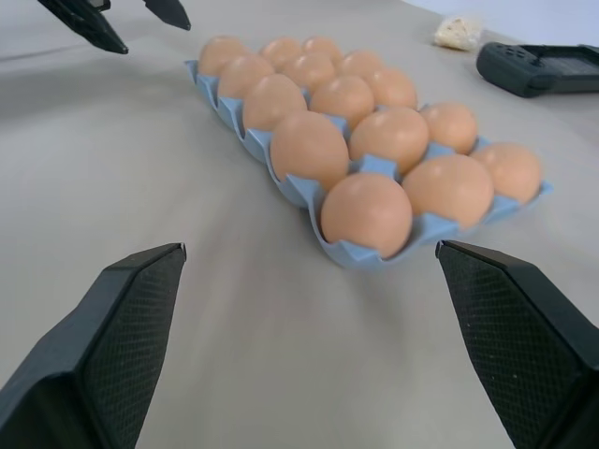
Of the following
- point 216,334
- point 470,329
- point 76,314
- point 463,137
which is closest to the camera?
point 76,314

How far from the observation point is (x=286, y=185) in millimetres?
192

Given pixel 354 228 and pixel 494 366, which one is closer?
pixel 494 366

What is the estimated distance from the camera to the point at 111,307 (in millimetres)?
64

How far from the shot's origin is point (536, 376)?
0.063 meters

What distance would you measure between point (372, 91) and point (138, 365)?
236mm

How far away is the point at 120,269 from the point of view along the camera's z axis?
0.074 meters

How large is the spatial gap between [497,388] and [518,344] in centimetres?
1.3

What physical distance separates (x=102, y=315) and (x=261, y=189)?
7.15 inches

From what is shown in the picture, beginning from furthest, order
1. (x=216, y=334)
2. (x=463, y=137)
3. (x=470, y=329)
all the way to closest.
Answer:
(x=463, y=137) > (x=216, y=334) > (x=470, y=329)

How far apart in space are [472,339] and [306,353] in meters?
0.080

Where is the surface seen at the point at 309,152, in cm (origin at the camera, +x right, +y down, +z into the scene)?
(0.7, -3.6, 18.7)

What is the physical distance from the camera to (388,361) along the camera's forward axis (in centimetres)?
15.0

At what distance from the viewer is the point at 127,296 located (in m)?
0.068

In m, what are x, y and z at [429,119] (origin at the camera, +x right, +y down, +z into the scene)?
(0.084, -0.065, 0.233)

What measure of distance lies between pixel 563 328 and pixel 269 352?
0.111 m

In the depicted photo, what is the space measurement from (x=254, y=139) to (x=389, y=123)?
77 millimetres

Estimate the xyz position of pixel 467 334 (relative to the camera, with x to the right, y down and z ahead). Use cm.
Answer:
(4.1, 2.7, 8.8)

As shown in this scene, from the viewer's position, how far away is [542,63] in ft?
1.307

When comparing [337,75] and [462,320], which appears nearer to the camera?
[462,320]

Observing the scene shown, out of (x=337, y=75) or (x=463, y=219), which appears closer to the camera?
(x=463, y=219)

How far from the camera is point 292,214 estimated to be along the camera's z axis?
22.4cm

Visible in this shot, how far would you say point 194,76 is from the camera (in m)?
0.273
